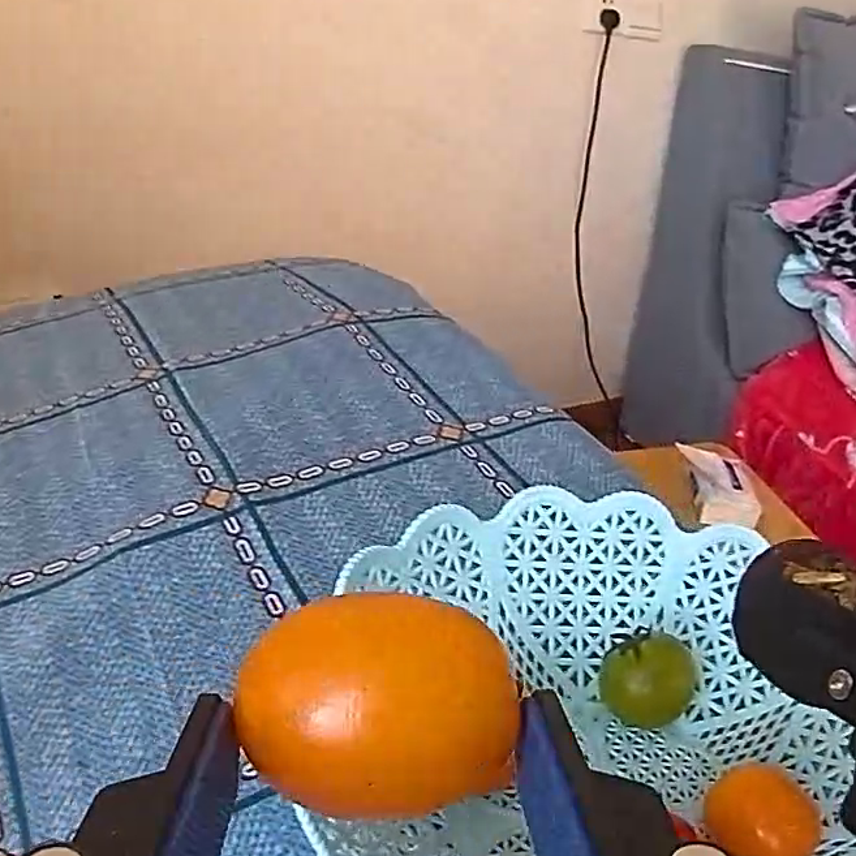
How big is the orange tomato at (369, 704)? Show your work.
True size ≈ 4.2 cm
Edges: (233, 704), (517, 704)
Size in pixels = 517 - 233 = 284 px
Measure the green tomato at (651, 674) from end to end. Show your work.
True size ≈ 3.3 cm
Edges: (614, 713), (681, 645)
Size in pixels = √((681 - 614)² + (713 - 645)²) = 95 px
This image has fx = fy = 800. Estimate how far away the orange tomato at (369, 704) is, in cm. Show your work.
Distance from the camera = focal length · true size / size in pixels = 800 · 4.2 / 284 = 11.8 cm
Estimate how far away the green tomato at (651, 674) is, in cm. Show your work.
Distance from the camera = focal length · true size / size in pixels = 800 · 3.3 / 95 = 27.8 cm
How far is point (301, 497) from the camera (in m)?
0.367
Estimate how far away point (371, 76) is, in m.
1.096
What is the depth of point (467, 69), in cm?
114.6
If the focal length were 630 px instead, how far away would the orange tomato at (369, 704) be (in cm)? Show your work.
Distance from the camera = focal length · true size / size in pixels = 630 · 4.2 / 284 = 9.3 cm
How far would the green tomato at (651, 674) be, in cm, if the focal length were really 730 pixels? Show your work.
Distance from the camera = focal length · true size / size in pixels = 730 · 3.3 / 95 = 25.4 cm
